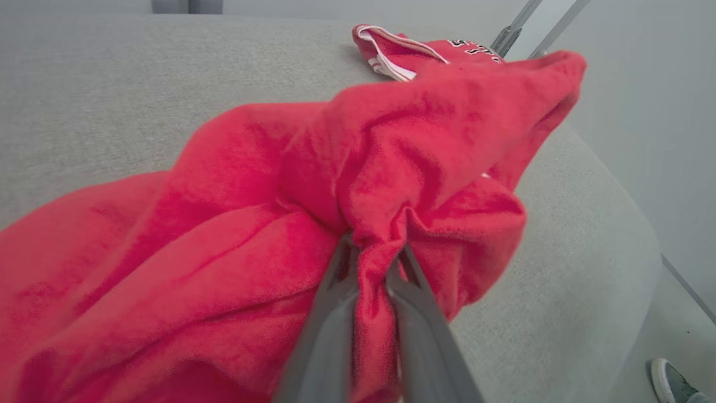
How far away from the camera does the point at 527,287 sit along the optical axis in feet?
0.857

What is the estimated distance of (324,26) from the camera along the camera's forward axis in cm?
38.5

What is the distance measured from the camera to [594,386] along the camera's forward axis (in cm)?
24.3

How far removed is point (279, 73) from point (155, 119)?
11.3 cm

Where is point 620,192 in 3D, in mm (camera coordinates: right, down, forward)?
(350, -11, 415)

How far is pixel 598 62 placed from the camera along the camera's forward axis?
0.930 metres

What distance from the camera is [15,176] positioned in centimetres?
17.3

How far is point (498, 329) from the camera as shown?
0.230m

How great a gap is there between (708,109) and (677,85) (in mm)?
97

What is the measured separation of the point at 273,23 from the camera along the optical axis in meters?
0.355

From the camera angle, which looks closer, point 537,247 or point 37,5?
point 537,247

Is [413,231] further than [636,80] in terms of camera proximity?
No

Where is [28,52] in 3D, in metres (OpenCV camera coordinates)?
(-0.225, -0.102, 0.226)

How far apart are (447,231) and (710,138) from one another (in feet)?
3.617

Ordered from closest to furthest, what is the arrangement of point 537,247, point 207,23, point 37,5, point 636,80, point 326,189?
point 326,189
point 537,247
point 207,23
point 37,5
point 636,80

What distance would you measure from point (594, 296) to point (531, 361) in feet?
0.377

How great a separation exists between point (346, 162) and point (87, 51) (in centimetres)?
26.6

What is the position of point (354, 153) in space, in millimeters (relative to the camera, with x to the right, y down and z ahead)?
(-1, -13, 88)

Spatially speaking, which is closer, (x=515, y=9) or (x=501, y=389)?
(x=501, y=389)

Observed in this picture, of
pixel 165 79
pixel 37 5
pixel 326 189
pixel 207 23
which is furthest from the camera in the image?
pixel 37 5

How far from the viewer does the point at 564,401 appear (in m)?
0.227

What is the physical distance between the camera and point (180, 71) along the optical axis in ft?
0.839

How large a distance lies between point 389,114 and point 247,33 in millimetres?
298
